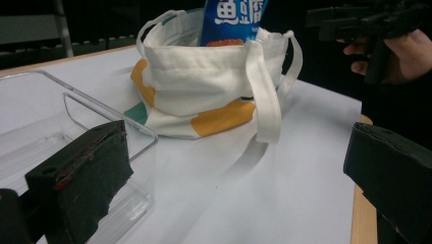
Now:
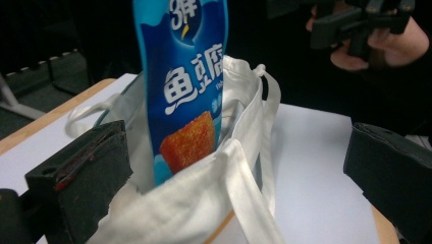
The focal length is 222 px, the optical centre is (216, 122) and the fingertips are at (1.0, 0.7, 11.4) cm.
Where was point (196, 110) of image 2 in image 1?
[234, 33]
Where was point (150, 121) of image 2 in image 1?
[204, 20]
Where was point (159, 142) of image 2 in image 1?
[205, 42]
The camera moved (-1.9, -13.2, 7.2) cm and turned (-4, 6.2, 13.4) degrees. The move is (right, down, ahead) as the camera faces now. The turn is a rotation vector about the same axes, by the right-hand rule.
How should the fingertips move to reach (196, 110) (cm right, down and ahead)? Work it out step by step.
Match in image 1: (234, 33)
Lens distortion: small
Without the rotation = (234, 33) rotated by (4, -6.2, -13.4) degrees = (187, 15)
Parallax in y = 15 - 110 = -95 px
Pixels from centre = 15 - 122 = -107 px
Depth = (focal length * move down - pixels from centre * move ahead) / parallax = (222 * (-13.2) - (-107) * 7.2) / (-95) = (-2930.4 - (-770.4)) / (-95) = -2160 / (-95) = 22.7 cm
Right of the camera = (x - centre x) * depth / focal length = (196 - 216) * 22.7 / 222 = -2.0 cm
Down from the camera = (y - centre y) * depth / focal length = (110 - 122) * 22.7 / 222 = -1.2 cm
Offset = (right, down, depth) - fingertips = (-2.0, -1.2, 22.7) - (1.0, 0.7, 11.4) = (-3.0, -1.9, 11.3) cm
Would closing now pinch that exact spot? no
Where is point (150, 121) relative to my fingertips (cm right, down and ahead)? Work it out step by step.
Match in image 1: (204, 20)
Lens distortion: small
Without the rotation = (204, 20) rotated by (4, -6.2, -13.4) degrees = (152, 7)
Parallax in y = 7 - 121 = -114 px
Pixels from centre = 7 - 122 = -115 px
Depth = (focal length * move down - pixels from centre * move ahead) / parallax = (222 * (-13.2) - (-115) * 7.2) / (-114) = (-2930.4 - (-828)) / (-114) = -2102.4 / (-114) = 18.4 cm
Right of the camera = (x - centre x) * depth / focal length = (150 - 216) * 18.4 / 222 = -5.5 cm
Down from the camera = (y - centre y) * depth / focal length = (121 - 122) * 18.4 / 222 = -0.1 cm
Offset = (right, down, depth) - fingertips = (-5.5, -0.1, 18.4) - (1.0, 0.7, 11.4) = (-6.5, -0.8, 7.0) cm
Would closing now pinch that exact spot? no
